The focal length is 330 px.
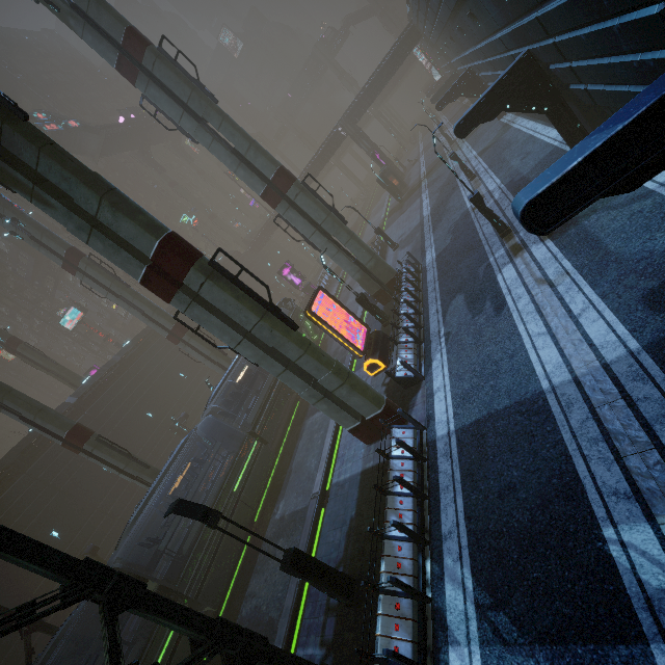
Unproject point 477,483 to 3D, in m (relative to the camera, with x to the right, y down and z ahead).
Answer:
(3.74, 3.90, 8.58)

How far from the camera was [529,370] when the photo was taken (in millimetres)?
9547

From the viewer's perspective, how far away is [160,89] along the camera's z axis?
666 inches

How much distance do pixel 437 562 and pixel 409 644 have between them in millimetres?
1719

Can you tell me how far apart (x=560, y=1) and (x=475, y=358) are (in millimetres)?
10070

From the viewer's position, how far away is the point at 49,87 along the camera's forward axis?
216 feet

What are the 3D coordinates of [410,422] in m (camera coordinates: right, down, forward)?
(2.65, 3.04, 11.24)

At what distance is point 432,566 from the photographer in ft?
26.6

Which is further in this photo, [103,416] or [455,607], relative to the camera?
[103,416]

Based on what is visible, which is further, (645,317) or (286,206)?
(286,206)

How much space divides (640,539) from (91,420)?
37796mm

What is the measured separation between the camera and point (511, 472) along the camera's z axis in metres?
8.05

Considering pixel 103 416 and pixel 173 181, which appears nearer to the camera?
pixel 103 416

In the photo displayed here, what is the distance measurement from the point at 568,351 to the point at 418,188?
109 feet

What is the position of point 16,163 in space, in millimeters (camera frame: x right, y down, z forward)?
(-8891, -4745, 9344)

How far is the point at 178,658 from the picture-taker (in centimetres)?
1309

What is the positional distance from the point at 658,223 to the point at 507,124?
72.5 feet

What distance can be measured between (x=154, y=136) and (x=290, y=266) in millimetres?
45694

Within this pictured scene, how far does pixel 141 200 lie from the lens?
69.4 meters

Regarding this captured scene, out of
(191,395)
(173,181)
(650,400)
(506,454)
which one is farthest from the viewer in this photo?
(173,181)

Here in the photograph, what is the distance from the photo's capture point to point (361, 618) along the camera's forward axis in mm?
8750

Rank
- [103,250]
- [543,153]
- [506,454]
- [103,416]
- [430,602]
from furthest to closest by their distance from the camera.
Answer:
1. [103,416]
2. [543,153]
3. [103,250]
4. [506,454]
5. [430,602]

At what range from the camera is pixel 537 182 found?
5.46 m
